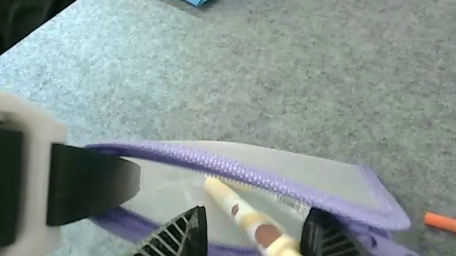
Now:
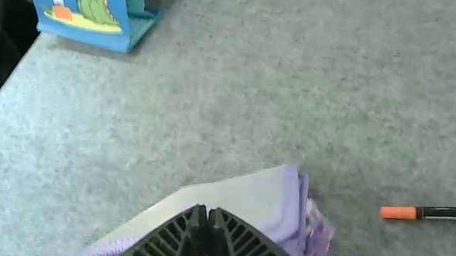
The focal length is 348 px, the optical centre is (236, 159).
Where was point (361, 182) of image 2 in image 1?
[409, 183]
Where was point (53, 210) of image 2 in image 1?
[82, 130]
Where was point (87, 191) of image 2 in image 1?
[121, 121]
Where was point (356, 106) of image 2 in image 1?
[421, 110]
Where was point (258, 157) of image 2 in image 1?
[305, 133]
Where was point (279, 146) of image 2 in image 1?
[330, 128]
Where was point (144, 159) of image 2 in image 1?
[187, 106]
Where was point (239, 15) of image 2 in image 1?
[320, 0]
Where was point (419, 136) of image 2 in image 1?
out of view
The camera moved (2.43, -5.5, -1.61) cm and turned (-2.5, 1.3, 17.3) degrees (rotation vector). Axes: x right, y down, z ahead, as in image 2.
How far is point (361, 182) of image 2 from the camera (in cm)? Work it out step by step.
Match in image 1: (409, 183)
Lens distortion: small
Without the rotation = (409, 183) rotated by (2.5, -1.3, -17.3) degrees = (397, 117)
Parallax in y = 117 - 182 = -65 px
Pixels from centre = 117 - 159 = -42 px
Depth = (focal length * move down - pixels from centre * move ahead) / parallax = (348 * (-5.5) - (-42) * (-1.61)) / (-65) = (-1914 - 67.62) / (-65) = -1981.62 / (-65) = 30.5 cm
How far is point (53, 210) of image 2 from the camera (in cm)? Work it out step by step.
Match in image 1: (82, 130)
Lens distortion: small
Without the rotation = (82, 130) rotated by (2.5, -1.3, -17.3) degrees = (68, 163)
Parallax in y = 163 - 210 = -47 px
Pixels from centre = 163 - 159 = 4 px
Depth = (focal length * move down - pixels from centre * move ahead) / parallax = (348 * (-5.5) - 4 * (-1.61)) / (-47) = (-1914 - (-6.44)) / (-47) = -1907.56 / (-47) = 40.6 cm
